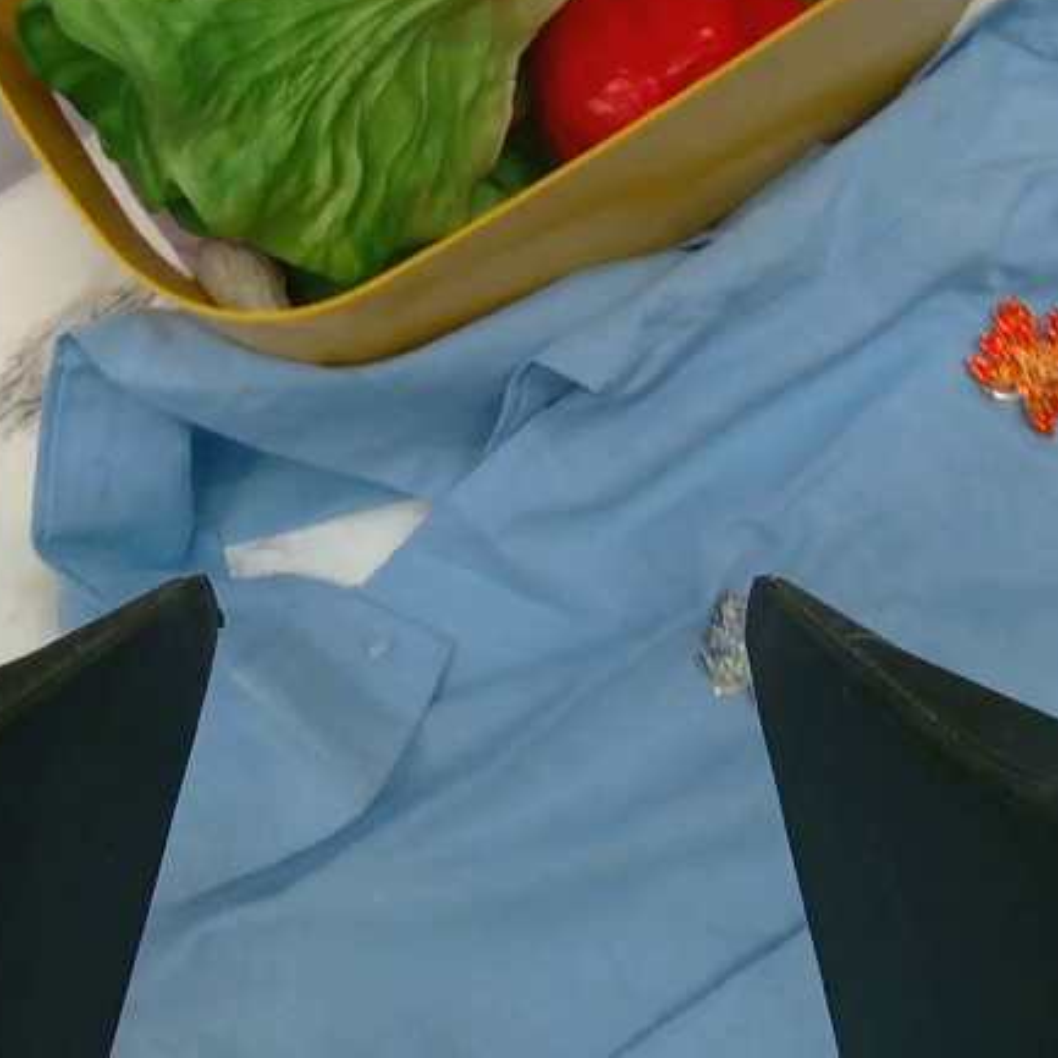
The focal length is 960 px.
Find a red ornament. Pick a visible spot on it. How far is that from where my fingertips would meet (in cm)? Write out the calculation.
Where the fingertips would meet: pixel (475, 604), depth ~ 14.9 cm
Red ornament: pixel (1025, 362), depth ~ 31.7 cm
Ahead = object depth - fingertip depth = 31.7 - 14.9 = 16.8 cm
Right of the fingertips ~ 17.6 cm
Down from the fingertips ~ -5.9 cm
Straight-line distance = sqrt(ahead**2 + right**2 + down**2) = sqrt(16.8**2 + 17.6**2 + (-5.9)**2) = 25.0 cm
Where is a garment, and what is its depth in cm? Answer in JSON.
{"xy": [480, 827], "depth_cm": 28.7}
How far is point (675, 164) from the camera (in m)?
0.262
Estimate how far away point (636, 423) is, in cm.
31.1
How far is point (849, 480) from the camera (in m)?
0.314
